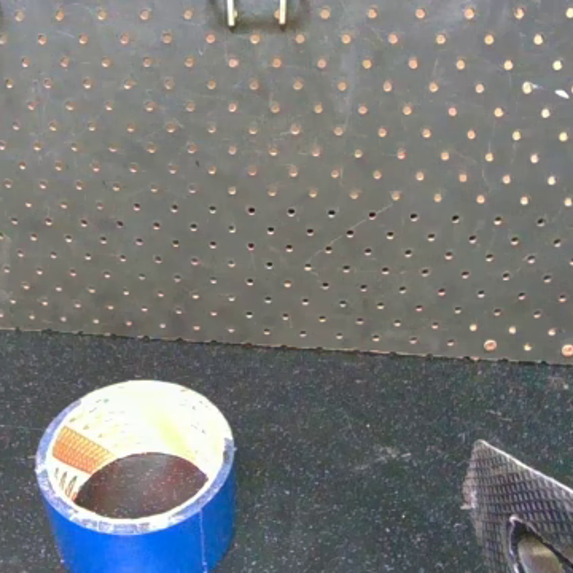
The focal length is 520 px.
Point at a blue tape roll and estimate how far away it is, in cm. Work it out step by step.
Pixel: (177, 540)
Endpoints: (37, 476), (233, 476)
Apparent size = 233 - 37 = 196 px
Physical size ≈ 8.5 cm
Depth = focal length * physical size / apparent size = 520 * 8.5 / 196 = 22.6 cm
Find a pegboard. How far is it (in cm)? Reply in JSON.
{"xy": [417, 177], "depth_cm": 31.4}
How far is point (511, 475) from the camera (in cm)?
8.4
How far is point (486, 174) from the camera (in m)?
0.308
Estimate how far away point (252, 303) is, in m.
0.368
